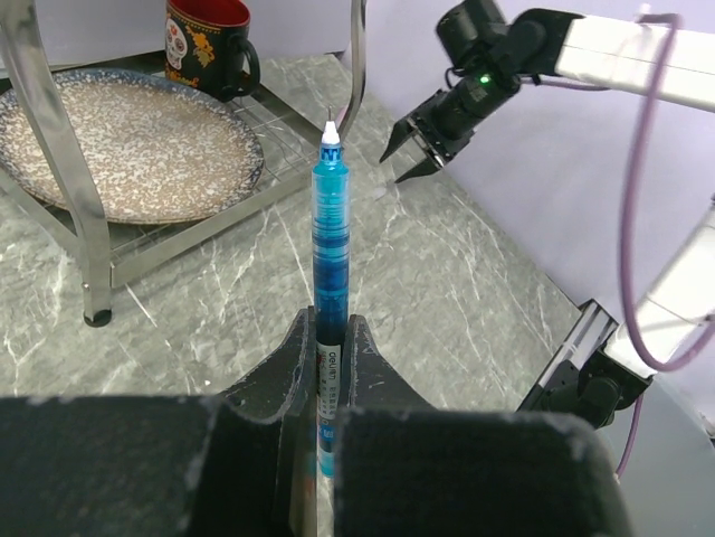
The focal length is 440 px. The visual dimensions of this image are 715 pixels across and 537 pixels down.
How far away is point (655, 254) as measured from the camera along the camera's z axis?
0.703 metres

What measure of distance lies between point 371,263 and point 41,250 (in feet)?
1.245

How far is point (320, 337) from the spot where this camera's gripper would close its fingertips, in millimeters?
34

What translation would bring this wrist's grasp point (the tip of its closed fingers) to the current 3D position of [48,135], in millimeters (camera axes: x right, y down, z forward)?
(-184, -101, 118)

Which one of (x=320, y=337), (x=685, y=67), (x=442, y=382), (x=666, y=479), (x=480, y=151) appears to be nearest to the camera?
(x=320, y=337)

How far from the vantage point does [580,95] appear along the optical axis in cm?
68.5

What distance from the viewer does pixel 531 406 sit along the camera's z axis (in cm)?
58.5

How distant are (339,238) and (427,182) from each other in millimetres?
696

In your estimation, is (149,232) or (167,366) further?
(149,232)

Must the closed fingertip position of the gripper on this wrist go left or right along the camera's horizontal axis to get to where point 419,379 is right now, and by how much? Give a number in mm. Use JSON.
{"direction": "right", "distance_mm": 84}

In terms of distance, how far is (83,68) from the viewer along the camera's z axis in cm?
52.8

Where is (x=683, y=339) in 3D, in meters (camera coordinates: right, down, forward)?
(0.338, 0.070, 0.447)

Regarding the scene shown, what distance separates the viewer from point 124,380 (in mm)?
395

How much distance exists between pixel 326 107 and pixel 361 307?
16.06 inches

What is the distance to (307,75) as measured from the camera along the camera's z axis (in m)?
0.813

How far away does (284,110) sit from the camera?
0.645 meters

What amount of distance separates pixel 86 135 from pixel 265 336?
0.296m

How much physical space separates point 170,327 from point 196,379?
61mm

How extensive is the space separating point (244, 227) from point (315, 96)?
35.4cm

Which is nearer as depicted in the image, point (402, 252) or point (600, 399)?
point (600, 399)

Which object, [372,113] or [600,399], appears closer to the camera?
[600,399]

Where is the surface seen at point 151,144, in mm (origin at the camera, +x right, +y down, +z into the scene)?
(-238, -147, 505)

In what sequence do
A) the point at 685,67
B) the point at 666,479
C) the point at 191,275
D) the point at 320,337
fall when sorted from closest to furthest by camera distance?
the point at 320,337 < the point at 685,67 < the point at 191,275 < the point at 666,479

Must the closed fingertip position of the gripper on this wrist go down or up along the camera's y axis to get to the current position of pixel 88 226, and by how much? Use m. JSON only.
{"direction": "up", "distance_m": 0.050}

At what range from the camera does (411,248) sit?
66.4cm

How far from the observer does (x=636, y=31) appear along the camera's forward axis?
0.399 m

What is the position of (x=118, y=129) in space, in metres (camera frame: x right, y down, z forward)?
(-0.275, -0.164, 0.502)
